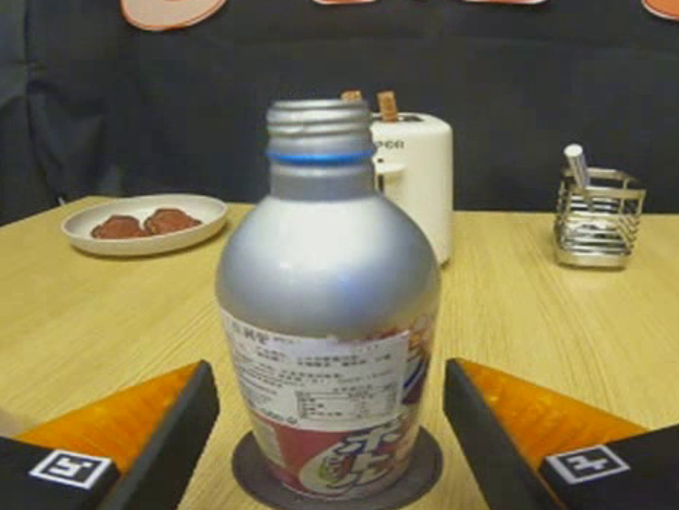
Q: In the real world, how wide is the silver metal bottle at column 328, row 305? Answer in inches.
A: Maybe 2.6 inches.
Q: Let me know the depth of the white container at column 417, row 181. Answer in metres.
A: 0.396 metres or so.
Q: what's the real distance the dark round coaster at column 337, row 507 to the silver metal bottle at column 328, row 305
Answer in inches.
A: Just about 4.7 inches.
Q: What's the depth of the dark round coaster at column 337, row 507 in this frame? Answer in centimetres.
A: Around 16.1 centimetres.
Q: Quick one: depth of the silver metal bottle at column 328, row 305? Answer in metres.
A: Looks like 0.126 metres.
